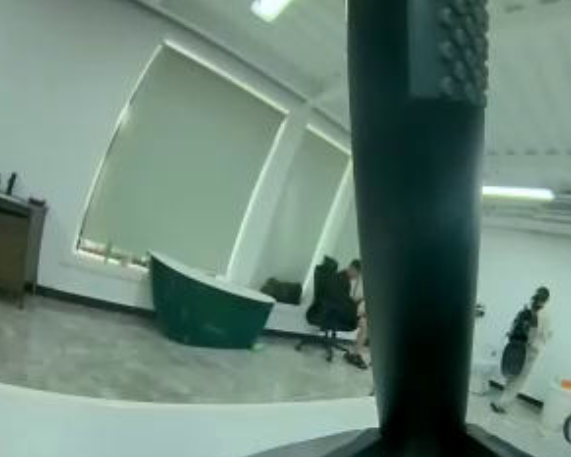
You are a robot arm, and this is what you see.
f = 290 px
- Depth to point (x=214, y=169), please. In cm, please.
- The depth is 344 cm.
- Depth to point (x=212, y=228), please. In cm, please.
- The depth is 349 cm.
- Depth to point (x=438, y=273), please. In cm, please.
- The depth is 7 cm.
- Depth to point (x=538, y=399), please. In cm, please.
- The depth is 248 cm.
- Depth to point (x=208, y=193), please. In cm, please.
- The depth is 344 cm.
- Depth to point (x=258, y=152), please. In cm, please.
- The depth is 362 cm.
